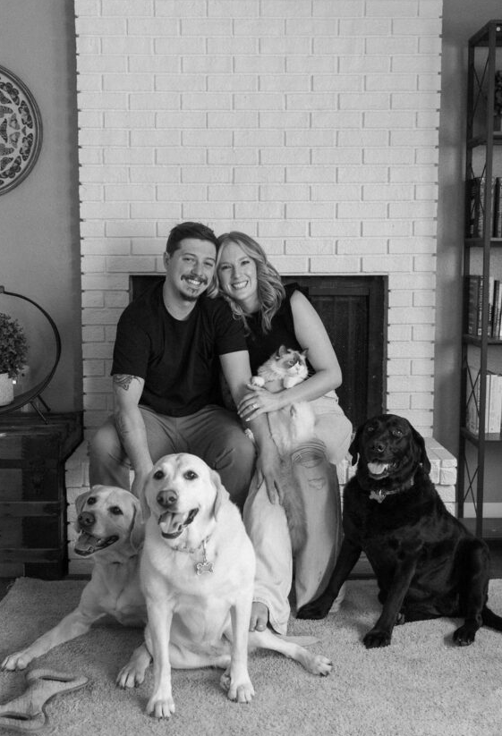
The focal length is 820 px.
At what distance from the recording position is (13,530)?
2.96 metres

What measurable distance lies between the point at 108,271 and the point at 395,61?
1444mm

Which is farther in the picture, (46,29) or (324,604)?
(46,29)

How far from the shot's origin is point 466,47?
11.3 ft

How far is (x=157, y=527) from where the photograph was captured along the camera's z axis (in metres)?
1.95

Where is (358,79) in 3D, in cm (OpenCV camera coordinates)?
(43, -117, 334)

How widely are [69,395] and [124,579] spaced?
4.83 ft

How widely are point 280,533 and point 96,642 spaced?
0.64 meters

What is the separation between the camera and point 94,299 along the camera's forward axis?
340 centimetres

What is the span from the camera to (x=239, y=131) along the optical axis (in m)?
3.34

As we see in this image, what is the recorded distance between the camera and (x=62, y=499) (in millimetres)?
2998

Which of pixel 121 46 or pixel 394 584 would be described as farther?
pixel 121 46

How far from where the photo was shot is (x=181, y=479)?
188cm

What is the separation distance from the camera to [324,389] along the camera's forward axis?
2.83 metres

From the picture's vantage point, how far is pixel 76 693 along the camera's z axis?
2060mm

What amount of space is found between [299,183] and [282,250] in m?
0.28

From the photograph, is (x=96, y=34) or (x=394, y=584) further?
(x=96, y=34)

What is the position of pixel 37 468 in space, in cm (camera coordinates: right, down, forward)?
(-77, 36, 294)

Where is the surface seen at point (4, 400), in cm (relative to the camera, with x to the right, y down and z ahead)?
(-96, 13, 317)

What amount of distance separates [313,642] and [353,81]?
220 centimetres

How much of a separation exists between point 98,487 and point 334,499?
33.6 inches
